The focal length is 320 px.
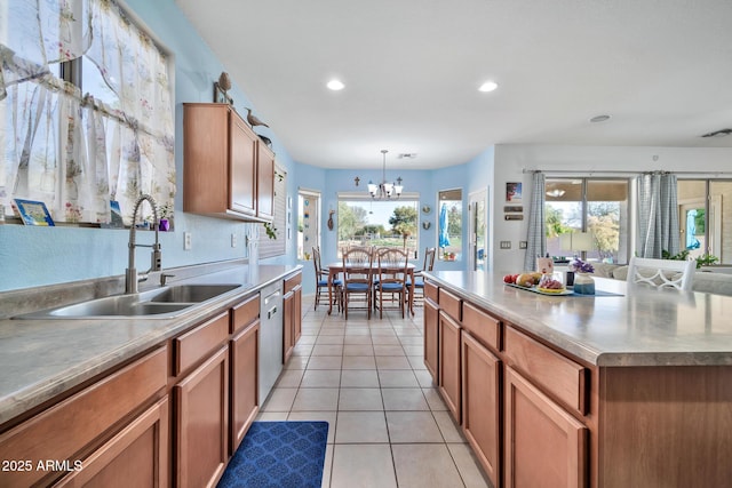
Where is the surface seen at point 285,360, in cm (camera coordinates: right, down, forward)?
(-66, 95, 262)

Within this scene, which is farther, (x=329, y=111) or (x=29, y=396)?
(x=329, y=111)

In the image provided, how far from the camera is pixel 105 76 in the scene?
1.42 meters

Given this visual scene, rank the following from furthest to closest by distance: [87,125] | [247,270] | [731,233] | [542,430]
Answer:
[731,233], [247,270], [87,125], [542,430]

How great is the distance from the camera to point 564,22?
2182 mm

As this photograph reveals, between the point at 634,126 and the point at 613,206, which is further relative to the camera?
the point at 613,206

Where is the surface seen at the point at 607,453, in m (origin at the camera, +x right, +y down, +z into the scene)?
(0.57, 0.49, 0.75)

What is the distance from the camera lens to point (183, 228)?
210 centimetres

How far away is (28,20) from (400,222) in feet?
20.5

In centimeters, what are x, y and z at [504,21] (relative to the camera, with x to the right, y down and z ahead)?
(94, -150, 217)

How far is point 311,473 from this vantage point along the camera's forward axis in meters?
1.56

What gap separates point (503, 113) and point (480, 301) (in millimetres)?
3135

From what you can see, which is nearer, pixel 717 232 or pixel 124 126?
pixel 124 126

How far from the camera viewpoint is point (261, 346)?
1.95 metres

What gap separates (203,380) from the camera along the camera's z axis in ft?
3.91

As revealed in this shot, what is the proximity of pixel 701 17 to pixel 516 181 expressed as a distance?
2.95m

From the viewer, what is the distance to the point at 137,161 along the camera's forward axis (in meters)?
1.61

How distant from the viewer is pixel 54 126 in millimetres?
1148

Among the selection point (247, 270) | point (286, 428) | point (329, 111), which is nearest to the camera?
point (286, 428)

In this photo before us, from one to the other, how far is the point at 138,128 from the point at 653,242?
650 centimetres

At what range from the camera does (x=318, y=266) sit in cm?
530

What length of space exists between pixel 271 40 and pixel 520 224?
4.30 meters

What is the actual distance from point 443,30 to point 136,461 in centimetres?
276
